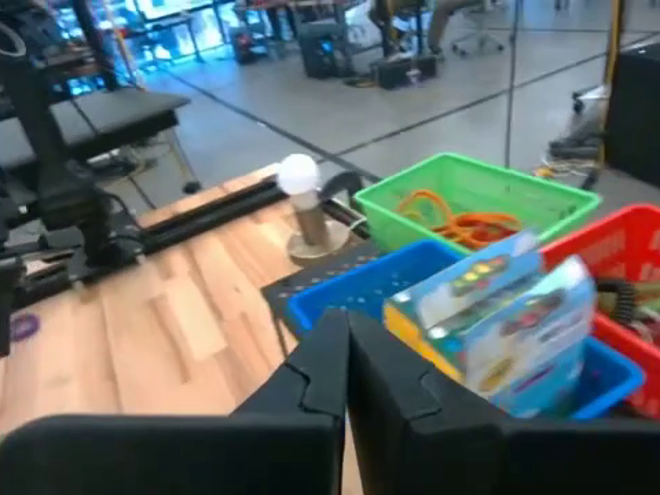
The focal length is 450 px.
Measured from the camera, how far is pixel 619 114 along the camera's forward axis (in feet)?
7.02

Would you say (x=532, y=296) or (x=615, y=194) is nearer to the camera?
(x=532, y=296)

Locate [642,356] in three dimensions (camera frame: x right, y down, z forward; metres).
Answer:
(0.145, 0.051, 0.212)

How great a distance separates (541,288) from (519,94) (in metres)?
3.96

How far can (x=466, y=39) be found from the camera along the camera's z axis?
5.08m

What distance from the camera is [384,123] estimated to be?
362.9 cm

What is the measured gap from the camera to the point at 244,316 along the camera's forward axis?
22.83 inches

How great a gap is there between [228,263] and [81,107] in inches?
34.53

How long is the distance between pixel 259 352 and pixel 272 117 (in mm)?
4076

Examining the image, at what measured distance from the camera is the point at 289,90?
16.626ft

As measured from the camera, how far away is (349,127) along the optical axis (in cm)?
371.5

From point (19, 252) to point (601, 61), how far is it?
4.69 metres

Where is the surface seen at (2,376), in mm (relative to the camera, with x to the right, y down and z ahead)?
(-432, 169, 560)

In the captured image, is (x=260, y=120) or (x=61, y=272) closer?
(x=61, y=272)

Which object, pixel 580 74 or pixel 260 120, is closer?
pixel 580 74

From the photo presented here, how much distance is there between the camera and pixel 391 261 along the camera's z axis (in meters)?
0.30

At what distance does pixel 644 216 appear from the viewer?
0.989 ft
